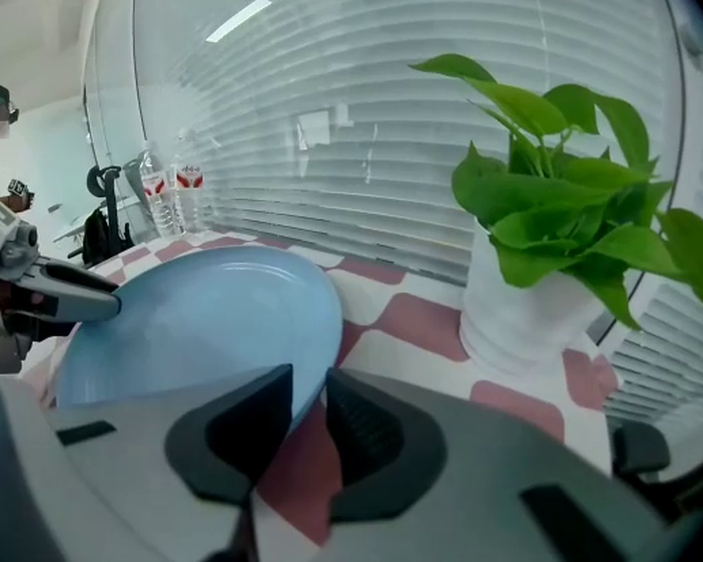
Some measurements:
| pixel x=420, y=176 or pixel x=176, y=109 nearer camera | pixel x=420, y=176 |
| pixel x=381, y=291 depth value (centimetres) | 22.2 |
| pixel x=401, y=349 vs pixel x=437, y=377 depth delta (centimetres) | 2.1 |
